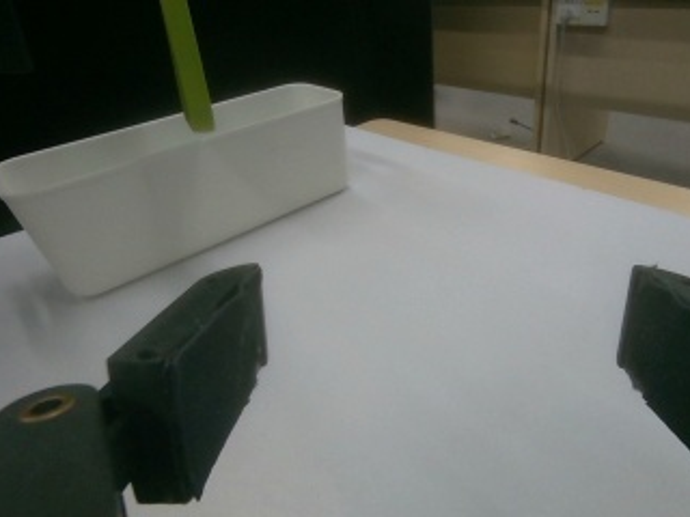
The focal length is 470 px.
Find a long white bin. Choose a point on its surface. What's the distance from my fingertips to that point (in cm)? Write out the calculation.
Where the fingertips would meet: at (437, 285), depth: about 11.2 cm
Long white bin: at (126, 199), depth: about 34.3 cm
Ahead = object depth - fingertip depth = 34.3 - 11.2 = 23.1 cm
Right of the fingertips: about -21.0 cm
Down from the fingertips: about -5.0 cm
Total distance = sqrt(ahead^2 + right^2 + down^2) = sqrt(23.1^2 + (-21.0)^2 + (-5.0)^2) = 31.6 cm
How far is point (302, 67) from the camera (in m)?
1.19
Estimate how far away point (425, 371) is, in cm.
27.2
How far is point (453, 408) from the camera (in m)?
0.25
